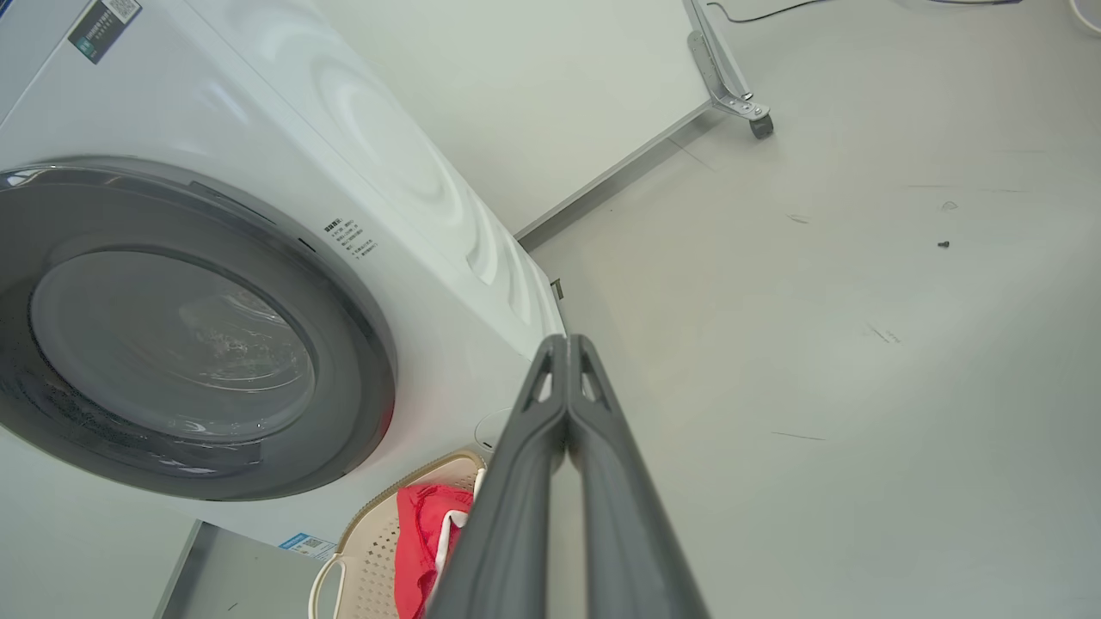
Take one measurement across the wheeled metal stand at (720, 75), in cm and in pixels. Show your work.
Real size: about 28.9 cm
Edge pixels: (693, 31), (761, 139)
Apparent size = sqrt((761 - 693)^2 + (139 - 31)^2) = 128 px
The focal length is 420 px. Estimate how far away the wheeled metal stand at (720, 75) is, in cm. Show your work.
Distance from the camera = focal length * real size / apparent size = 420 * 28.9 / 128 = 94.8 cm
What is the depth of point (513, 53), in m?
0.886
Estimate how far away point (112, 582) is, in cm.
96.0
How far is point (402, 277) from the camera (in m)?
0.482
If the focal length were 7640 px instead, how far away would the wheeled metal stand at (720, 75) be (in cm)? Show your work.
Distance from the camera = focal length * real size / apparent size = 7640 * 28.9 / 128 = 1725.0 cm
